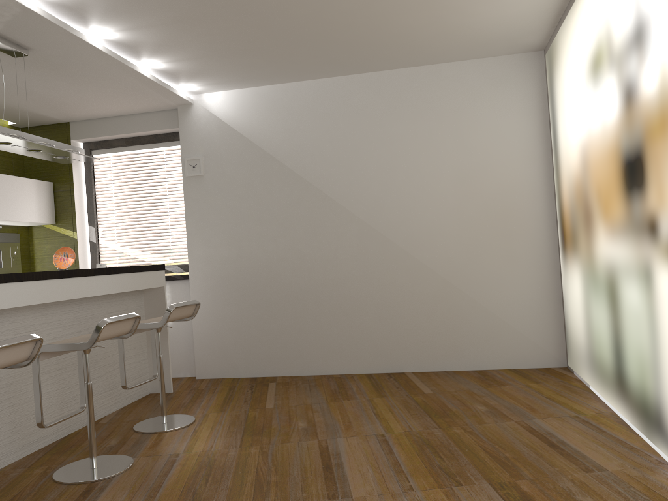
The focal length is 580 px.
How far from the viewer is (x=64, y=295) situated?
12.3ft

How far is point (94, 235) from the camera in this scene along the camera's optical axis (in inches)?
240

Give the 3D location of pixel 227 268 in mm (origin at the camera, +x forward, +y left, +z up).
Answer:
(5550, 1017, -172)

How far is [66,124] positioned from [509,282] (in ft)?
15.3

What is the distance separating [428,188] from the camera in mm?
5207

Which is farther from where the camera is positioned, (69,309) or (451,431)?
(69,309)

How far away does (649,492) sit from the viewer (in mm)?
2479

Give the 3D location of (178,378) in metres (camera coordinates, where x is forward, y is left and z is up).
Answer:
(5.74, 1.54, -1.26)

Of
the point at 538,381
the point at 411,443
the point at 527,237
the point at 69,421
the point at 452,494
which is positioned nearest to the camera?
the point at 452,494

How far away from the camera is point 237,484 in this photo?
9.48ft

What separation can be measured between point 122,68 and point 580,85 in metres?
3.35

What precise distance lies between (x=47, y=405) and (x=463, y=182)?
3.70 m

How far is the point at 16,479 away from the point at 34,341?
1.14 meters

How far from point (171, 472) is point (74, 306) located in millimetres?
1642

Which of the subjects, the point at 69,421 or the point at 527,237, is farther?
the point at 527,237

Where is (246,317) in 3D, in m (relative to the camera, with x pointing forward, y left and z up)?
(5.52, 0.84, -0.64)

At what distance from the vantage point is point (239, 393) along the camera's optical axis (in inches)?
192

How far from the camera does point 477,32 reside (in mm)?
4482

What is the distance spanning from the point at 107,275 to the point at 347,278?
2102 millimetres

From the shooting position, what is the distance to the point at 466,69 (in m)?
5.14

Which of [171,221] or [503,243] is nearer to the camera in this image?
[503,243]

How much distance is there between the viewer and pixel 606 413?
362 cm

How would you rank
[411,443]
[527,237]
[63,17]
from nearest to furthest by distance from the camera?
1. [411,443]
2. [63,17]
3. [527,237]
